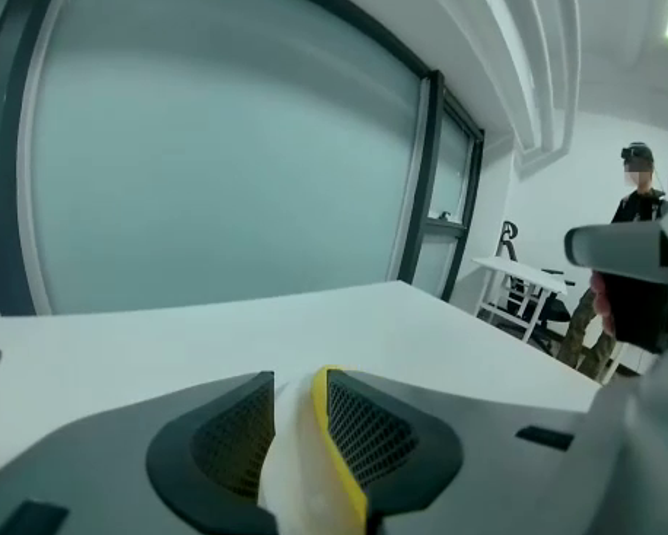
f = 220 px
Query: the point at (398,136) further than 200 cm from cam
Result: no
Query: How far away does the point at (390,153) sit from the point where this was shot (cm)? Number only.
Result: 94.0
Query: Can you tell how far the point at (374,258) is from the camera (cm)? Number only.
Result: 109.0
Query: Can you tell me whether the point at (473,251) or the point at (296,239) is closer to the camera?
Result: point at (296,239)
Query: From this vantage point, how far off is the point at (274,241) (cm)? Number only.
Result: 70.0
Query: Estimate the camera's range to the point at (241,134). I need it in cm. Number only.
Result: 52.1
